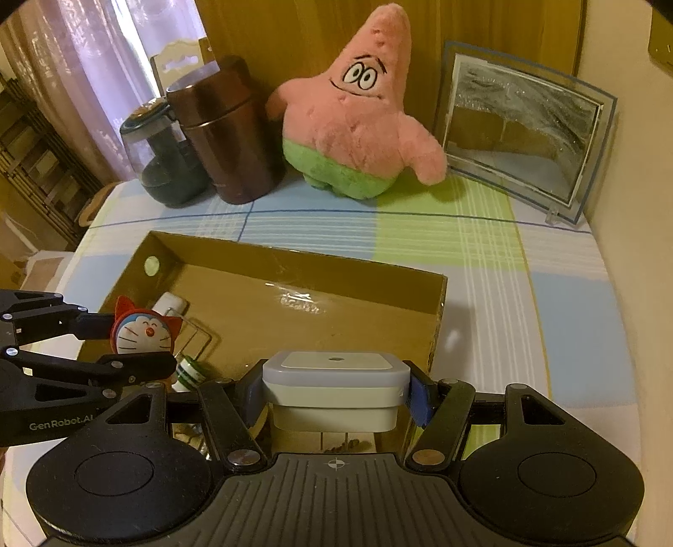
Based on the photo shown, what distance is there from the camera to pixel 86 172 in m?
1.509

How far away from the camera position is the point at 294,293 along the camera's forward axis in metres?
0.320

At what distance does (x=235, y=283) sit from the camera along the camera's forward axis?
0.340 metres

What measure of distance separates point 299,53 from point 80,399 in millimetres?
420

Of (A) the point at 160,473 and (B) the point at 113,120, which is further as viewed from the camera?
(B) the point at 113,120

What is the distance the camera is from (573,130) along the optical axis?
24.2 centimetres

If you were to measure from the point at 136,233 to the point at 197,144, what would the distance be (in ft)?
0.642

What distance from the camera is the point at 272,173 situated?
411 mm

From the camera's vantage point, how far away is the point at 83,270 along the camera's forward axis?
411 millimetres

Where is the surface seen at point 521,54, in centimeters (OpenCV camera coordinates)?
(23.6, -30.1, 26.1)

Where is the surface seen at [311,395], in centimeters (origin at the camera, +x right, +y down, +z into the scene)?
(-0.9, 3.7, 10.7)

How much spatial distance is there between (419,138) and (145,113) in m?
0.364

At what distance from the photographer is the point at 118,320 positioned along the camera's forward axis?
0.165 meters

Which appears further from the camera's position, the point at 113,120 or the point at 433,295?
the point at 113,120

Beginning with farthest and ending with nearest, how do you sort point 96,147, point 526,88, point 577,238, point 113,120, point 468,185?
point 96,147, point 113,120, point 468,185, point 577,238, point 526,88

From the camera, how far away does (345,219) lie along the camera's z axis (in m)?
0.368

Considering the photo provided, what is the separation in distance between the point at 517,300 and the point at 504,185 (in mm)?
162

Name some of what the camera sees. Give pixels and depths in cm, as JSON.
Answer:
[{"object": "checked tablecloth", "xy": [484, 261], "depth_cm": 30.6}]
